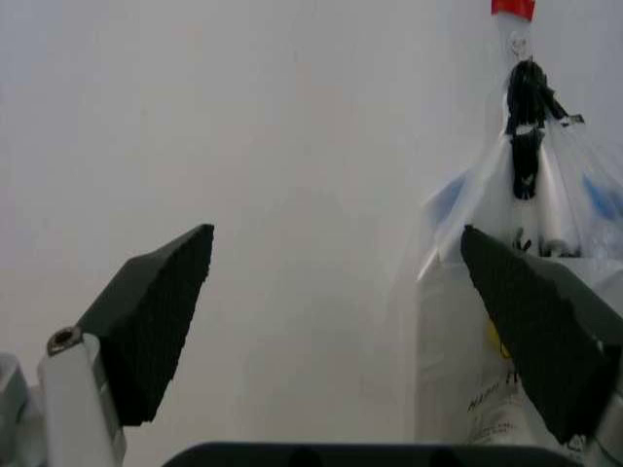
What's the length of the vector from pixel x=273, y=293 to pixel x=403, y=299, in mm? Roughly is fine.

177 millimetres

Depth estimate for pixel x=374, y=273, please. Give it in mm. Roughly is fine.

423 millimetres

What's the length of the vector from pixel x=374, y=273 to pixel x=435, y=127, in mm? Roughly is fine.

164 millimetres

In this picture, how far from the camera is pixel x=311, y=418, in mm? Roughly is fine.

437 millimetres

